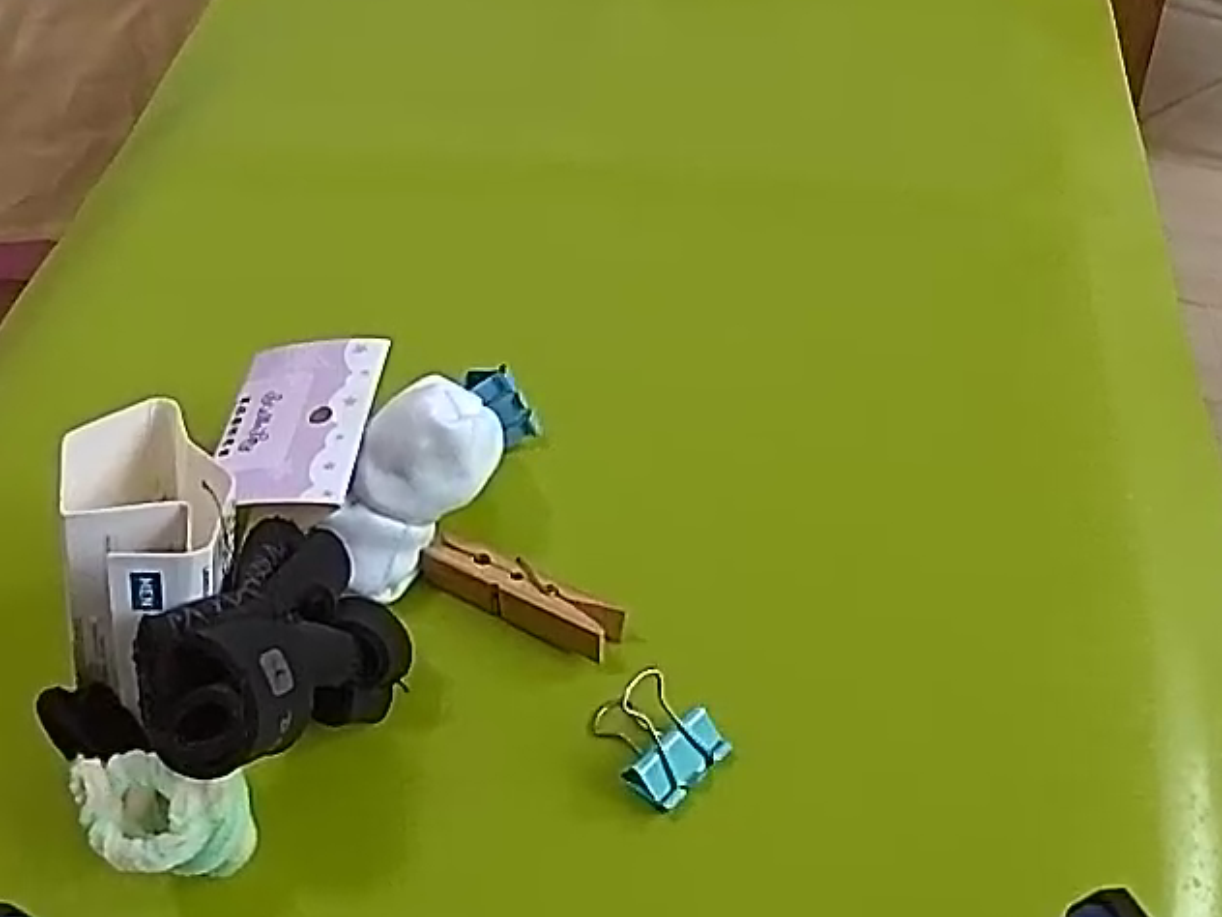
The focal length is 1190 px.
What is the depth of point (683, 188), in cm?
45.1
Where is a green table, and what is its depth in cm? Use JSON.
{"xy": [741, 252], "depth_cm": 42.4}
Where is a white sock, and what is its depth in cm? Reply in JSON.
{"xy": [426, 469], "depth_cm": 31.6}
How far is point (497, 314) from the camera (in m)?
0.409
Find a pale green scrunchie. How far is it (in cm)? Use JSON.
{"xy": [165, 817], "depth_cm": 26.8}
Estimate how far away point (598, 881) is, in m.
0.283
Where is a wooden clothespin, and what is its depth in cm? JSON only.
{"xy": [532, 591], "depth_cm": 32.1}
